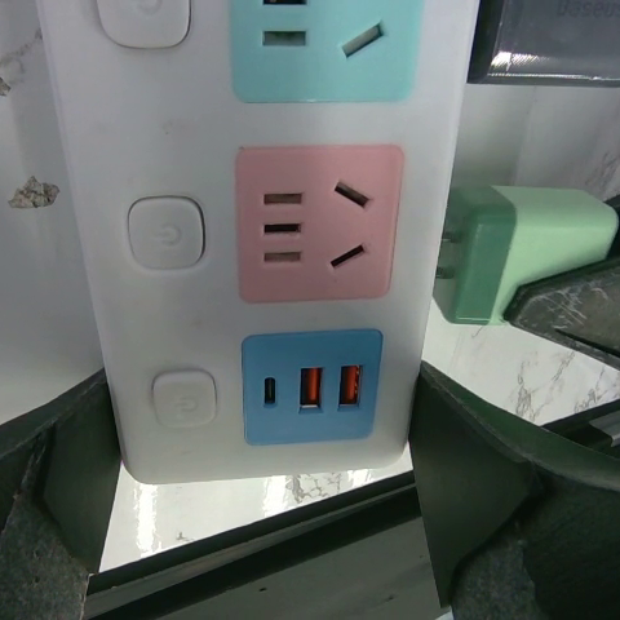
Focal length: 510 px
At a constant speed, which of the power strip or the green plug would the camera reach later if heading straight for it?
A. the power strip B. the green plug
B. the green plug
To find the power strip in the image after spotting the green plug, should I look right or left?
A. left B. right
A. left
If the camera image is displayed rotated a half-turn, which side, right or left, would the green plug be on relative to the power strip?
A. right B. left
B. left
Of the statements the green plug is nearer or the power strip is nearer, regarding closeness to the lens, which one is an error?
A. the power strip is nearer B. the green plug is nearer
B. the green plug is nearer
